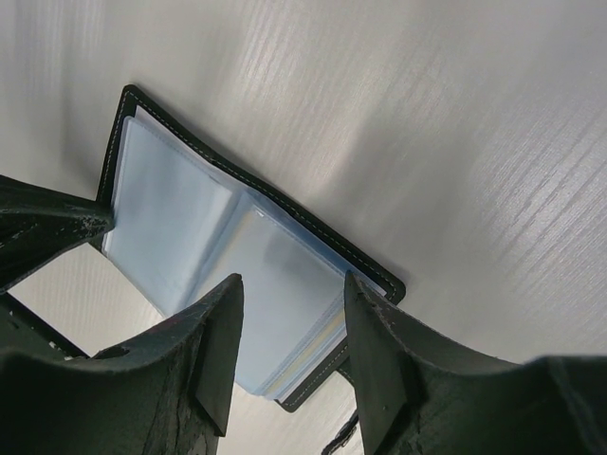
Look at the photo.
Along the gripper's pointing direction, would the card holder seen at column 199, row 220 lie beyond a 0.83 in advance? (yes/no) Yes
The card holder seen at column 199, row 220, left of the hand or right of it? left
